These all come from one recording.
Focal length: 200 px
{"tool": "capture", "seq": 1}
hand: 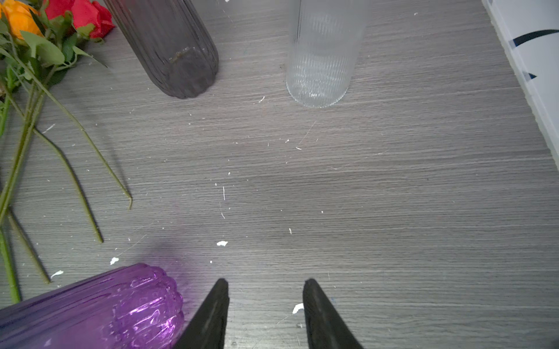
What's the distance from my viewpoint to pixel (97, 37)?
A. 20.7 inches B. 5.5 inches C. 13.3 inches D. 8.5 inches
C
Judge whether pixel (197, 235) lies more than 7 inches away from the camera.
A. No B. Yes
B
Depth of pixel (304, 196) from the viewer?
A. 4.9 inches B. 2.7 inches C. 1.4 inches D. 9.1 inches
D
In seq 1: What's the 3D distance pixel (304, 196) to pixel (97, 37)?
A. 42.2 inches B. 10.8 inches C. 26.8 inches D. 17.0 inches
D
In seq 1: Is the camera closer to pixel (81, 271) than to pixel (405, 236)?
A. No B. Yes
A
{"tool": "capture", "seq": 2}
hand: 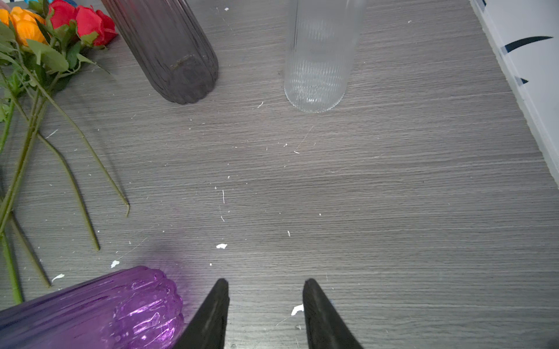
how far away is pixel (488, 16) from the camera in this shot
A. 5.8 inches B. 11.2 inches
B
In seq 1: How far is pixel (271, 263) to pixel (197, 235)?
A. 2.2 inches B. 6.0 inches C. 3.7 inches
C
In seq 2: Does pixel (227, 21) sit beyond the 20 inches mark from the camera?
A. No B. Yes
A
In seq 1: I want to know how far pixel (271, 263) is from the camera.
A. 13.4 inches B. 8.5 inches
B
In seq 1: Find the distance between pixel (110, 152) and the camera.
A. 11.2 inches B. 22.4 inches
A
